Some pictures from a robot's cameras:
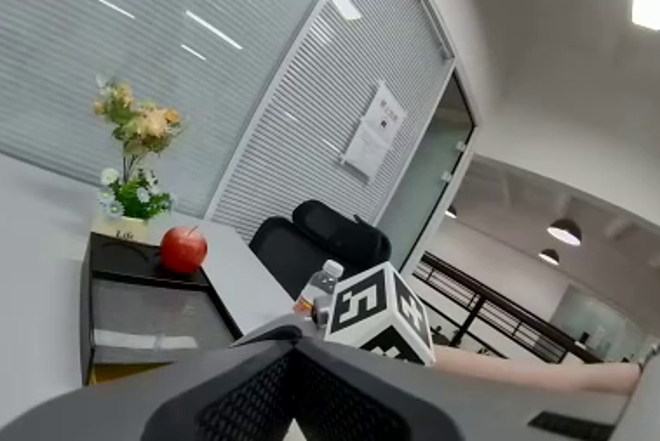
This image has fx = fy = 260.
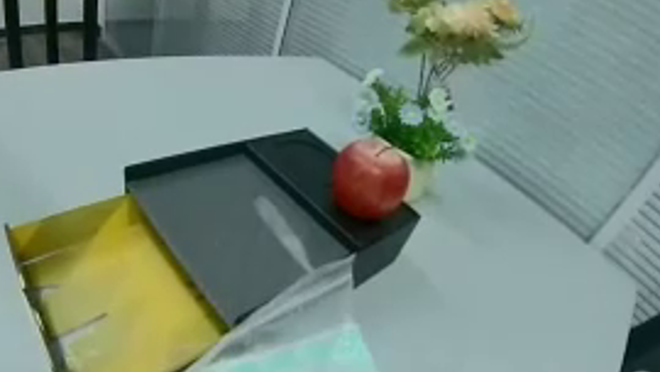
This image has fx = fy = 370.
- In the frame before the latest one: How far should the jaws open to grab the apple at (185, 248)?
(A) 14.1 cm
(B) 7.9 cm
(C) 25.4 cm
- (B) 7.9 cm
